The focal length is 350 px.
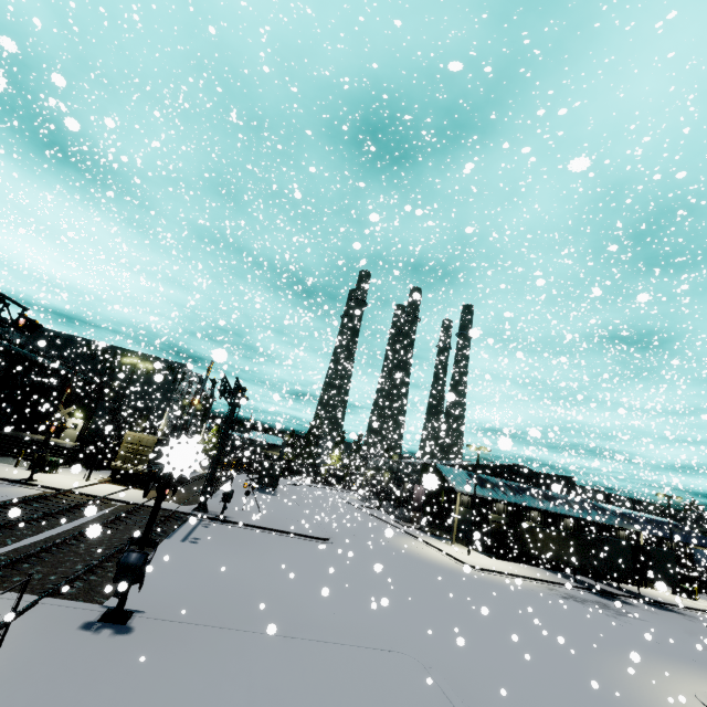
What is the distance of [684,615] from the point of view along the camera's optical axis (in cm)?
2847

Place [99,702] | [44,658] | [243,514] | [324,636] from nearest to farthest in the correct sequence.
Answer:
[99,702]
[44,658]
[324,636]
[243,514]

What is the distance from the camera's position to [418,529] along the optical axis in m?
42.9

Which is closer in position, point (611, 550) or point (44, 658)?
point (44, 658)

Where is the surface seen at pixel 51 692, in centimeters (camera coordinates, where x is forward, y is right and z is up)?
(652, -557, -624)

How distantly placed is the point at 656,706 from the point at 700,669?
8.12 meters

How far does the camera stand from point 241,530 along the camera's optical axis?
23516mm

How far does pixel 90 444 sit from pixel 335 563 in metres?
28.2

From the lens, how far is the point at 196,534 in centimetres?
2027

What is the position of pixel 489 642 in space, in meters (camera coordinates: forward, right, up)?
(14.18, 5.47, -11.59)

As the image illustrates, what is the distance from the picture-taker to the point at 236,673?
8258 mm

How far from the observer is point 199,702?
710 centimetres

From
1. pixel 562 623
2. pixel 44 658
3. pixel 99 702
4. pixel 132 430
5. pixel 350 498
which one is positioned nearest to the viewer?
pixel 99 702

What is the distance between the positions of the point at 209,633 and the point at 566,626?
735 inches

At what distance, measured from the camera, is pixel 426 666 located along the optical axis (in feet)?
34.4

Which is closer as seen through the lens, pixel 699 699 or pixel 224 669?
pixel 224 669

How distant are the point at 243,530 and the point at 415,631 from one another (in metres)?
14.0

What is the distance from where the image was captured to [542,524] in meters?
45.0

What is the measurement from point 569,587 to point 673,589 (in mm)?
44124

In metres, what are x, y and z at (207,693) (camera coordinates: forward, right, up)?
(7.39, -3.06, -7.10)

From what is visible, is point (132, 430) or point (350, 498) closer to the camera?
point (132, 430)

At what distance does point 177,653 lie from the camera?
27.9 ft

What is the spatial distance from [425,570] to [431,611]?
332 inches
